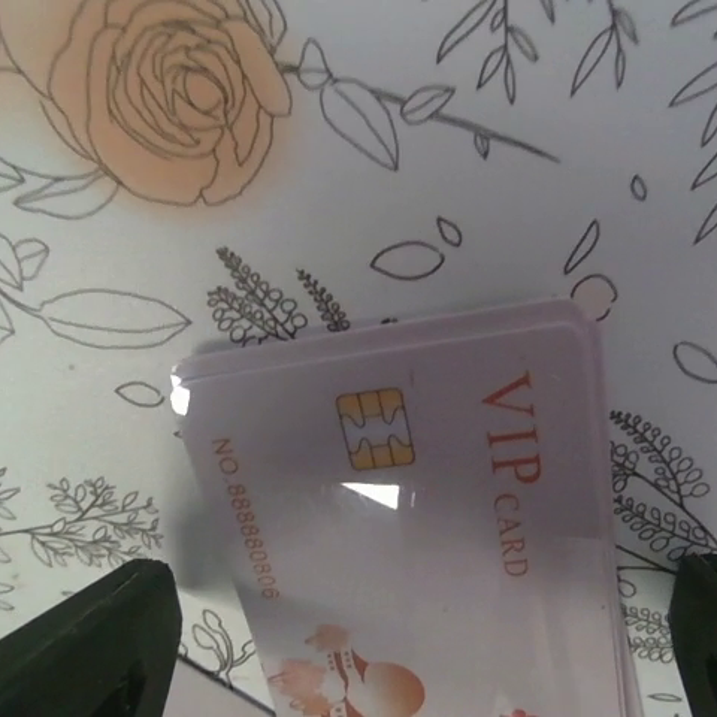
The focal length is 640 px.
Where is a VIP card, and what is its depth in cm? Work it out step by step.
Pixel: (439, 510)
Endpoints: (219, 550), (611, 507)
Size in the image = √((611 - 219)² + (550 - 507)²) = 394 px
Real size ≈ 5.9 cm
Depth = focal length × real size / size in the image = 640 × 5.9 / 394 = 9.6 cm
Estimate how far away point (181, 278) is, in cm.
8.3
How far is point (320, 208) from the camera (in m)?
0.08
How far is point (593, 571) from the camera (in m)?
0.09
